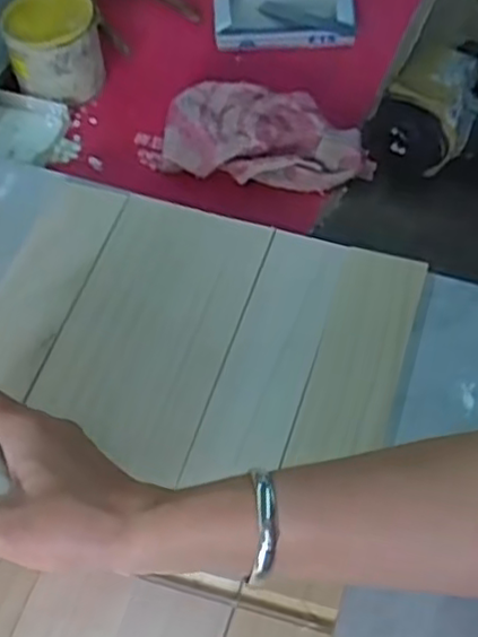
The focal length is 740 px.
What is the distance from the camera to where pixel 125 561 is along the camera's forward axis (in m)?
0.33

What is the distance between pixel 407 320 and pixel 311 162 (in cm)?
14.8

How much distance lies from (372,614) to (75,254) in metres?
0.34

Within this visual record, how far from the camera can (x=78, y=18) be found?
678 millimetres

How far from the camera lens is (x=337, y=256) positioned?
57.1cm

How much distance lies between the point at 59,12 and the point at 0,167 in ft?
0.49

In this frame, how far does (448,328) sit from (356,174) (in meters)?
0.16

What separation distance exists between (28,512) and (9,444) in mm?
40

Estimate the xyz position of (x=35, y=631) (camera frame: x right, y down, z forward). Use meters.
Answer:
(-0.114, 0.174, 0.385)

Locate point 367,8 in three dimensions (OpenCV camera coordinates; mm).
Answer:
(125, -286, 790)

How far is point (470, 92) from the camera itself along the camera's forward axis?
62.2cm

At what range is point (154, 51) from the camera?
76.1 cm

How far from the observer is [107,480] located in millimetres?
355

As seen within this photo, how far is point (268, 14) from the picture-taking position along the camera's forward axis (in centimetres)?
78.8

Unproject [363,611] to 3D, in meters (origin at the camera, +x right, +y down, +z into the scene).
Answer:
(0.071, 0.167, 0.393)

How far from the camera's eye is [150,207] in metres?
0.59

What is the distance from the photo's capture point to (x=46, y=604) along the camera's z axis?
392 mm
